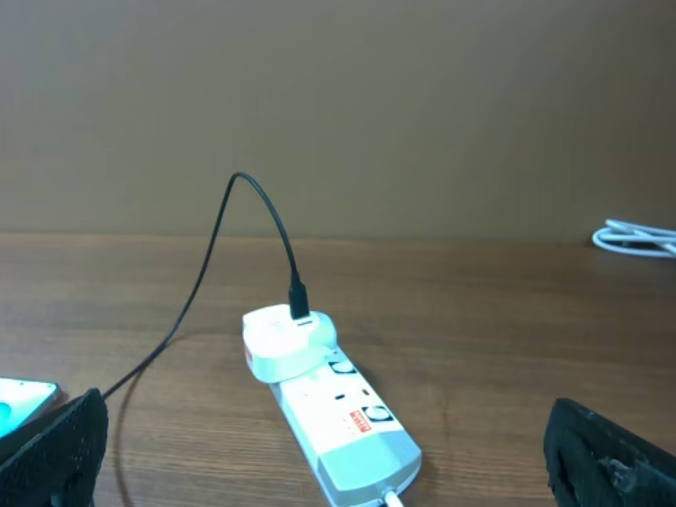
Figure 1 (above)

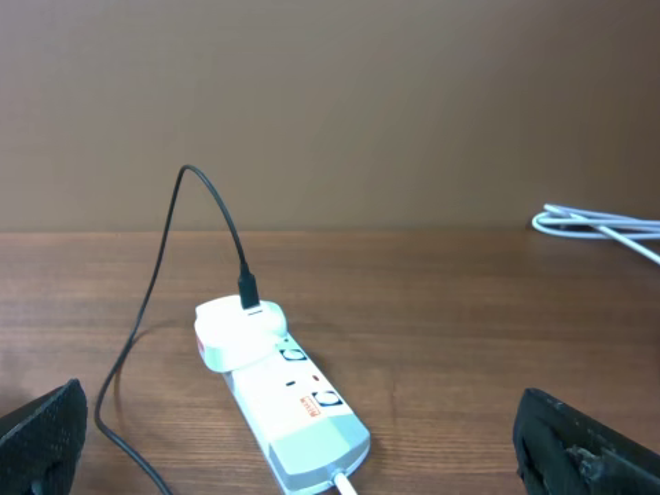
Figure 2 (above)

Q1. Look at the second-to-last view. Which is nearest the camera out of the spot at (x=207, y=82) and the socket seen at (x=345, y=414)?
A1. the socket seen at (x=345, y=414)

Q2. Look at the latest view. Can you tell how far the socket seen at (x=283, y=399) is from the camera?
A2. about 31.0cm

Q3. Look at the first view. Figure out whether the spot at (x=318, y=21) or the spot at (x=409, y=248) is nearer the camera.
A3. the spot at (x=318, y=21)

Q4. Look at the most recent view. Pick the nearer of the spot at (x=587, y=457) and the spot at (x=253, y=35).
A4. the spot at (x=587, y=457)

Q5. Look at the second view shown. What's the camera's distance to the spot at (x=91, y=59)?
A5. about 53.5cm

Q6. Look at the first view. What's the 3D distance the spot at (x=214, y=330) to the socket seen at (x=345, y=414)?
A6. about 18.7cm

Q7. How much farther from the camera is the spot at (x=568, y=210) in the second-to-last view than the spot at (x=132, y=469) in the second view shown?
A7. 33.1cm

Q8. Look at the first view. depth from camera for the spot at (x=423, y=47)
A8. about 53.7cm

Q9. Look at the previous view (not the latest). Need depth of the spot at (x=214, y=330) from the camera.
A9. about 44.6cm

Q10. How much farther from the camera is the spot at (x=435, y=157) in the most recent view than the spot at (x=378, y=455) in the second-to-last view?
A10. 32.6cm

